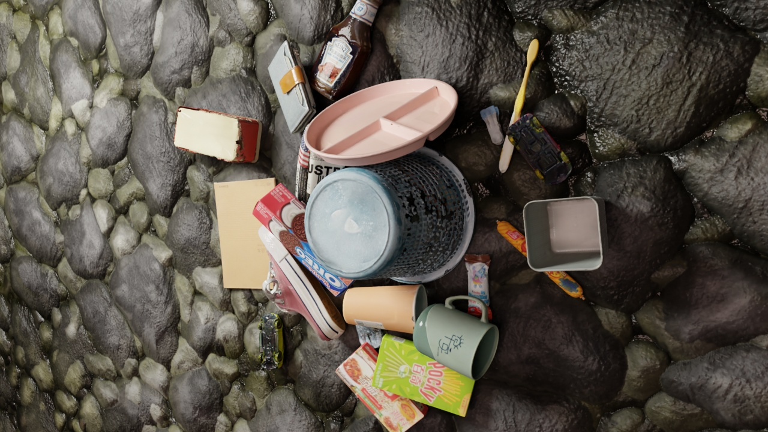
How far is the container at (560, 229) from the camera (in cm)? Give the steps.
Opposite edges: (524, 233), (606, 233)
True size ≈ 10.7 cm
Size in the image = 606 − 524 = 82 px
Focal length ≈ 550 px
Distance = focal length × true size / size in the image = 550 × 10.7 / 82 = 71.8 cm
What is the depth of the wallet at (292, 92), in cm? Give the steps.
Opposite edges: (278, 49), (305, 125)
True size ≈ 13.9 cm
Size in the image = √((305 − 278)² + (125 − 49)²) = 81 px
Distance = focal length × true size / size in the image = 550 × 13.9 / 81 = 94.4 cm
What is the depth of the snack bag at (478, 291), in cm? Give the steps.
Opposite edges: (477, 254), (479, 316)
True size ≈ 9.4 cm
Size in the image = √((479 − 477)² + (316 − 254)²) = 62 px
Distance = focal length × true size / size in the image = 550 × 9.4 / 62 = 83.4 cm
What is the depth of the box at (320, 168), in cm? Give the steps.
Opposite edges: (337, 165), (302, 202)
True size ≈ 8.7 cm
Size in the image = √((337 − 302)² + (202 − 165)²) = 51 px
Distance = focal length × true size / size in the image = 550 × 8.7 / 51 = 93.8 cm
